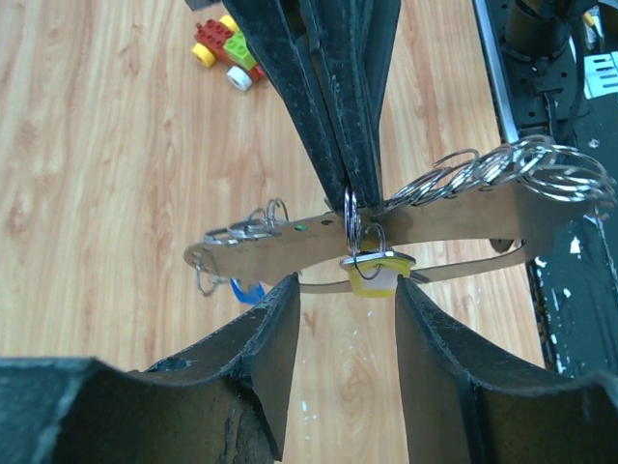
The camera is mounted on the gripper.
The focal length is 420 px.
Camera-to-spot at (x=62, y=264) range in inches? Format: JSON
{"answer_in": 19}
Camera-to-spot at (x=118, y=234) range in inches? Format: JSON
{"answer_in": 19}
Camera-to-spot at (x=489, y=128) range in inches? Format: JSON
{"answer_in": 16}
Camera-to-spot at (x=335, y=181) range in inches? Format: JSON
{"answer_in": 4}
